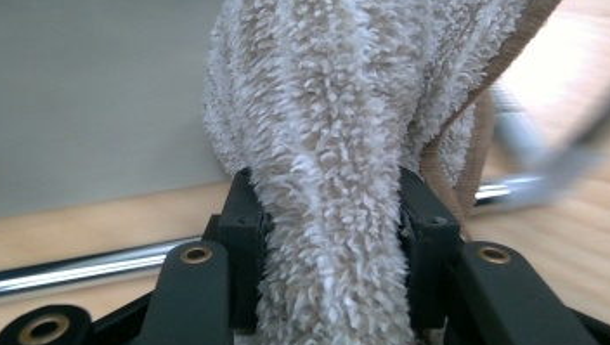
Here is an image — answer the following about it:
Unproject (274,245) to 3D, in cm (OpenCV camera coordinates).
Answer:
(-0.6, 1.5, 7.6)

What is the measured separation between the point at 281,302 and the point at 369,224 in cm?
2.3

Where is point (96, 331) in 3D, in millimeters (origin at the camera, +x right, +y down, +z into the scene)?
(-34, 26, 59)

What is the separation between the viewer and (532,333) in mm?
54

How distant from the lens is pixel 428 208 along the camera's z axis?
0.255ft

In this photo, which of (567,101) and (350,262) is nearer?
(350,262)

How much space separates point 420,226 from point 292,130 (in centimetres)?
3.2

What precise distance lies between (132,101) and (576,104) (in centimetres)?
18.7

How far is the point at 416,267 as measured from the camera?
74 millimetres

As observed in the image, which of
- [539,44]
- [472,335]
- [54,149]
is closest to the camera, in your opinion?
[472,335]

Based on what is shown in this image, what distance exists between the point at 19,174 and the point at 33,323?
0.354ft

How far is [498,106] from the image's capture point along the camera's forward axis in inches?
6.25

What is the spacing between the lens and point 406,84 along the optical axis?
8.2cm

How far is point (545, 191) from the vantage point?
136mm

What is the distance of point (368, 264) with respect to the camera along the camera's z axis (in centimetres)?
7.2

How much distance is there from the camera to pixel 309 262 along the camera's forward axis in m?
0.07

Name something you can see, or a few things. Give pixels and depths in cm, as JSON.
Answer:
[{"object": "cloth", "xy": [359, 123], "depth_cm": 7.8}]

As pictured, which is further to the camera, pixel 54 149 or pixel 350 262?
pixel 54 149
